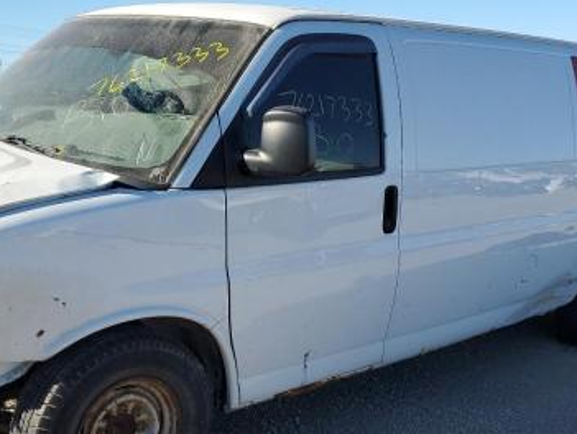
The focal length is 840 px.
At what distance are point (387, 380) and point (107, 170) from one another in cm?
277

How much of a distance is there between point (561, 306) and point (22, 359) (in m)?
4.61

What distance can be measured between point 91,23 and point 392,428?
9.21 feet

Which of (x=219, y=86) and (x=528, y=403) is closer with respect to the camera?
(x=219, y=86)

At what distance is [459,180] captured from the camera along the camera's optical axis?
16.0ft

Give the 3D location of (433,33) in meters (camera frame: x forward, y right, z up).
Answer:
(4.95, 0.81, 1.03)

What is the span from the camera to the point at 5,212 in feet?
10.1

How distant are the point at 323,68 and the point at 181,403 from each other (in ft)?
5.72

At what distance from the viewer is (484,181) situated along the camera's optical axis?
16.6 ft

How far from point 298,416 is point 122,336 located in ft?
5.77

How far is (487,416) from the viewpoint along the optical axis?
5123 mm

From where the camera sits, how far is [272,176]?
149 inches

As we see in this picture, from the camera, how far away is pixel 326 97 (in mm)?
4156

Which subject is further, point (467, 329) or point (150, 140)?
point (467, 329)

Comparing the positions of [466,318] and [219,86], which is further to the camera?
[466,318]

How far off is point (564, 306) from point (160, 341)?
4127 millimetres

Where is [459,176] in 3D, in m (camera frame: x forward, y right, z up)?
(4.86, 0.95, 0.22)

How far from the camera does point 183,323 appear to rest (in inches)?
142

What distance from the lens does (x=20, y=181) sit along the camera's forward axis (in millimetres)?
3272

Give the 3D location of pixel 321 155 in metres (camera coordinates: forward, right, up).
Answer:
(4.06, 0.15, 0.29)

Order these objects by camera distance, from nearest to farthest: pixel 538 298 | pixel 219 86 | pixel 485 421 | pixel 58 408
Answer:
1. pixel 58 408
2. pixel 219 86
3. pixel 485 421
4. pixel 538 298

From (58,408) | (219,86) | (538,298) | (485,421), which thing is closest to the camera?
(58,408)

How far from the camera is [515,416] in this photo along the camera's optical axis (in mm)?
5163
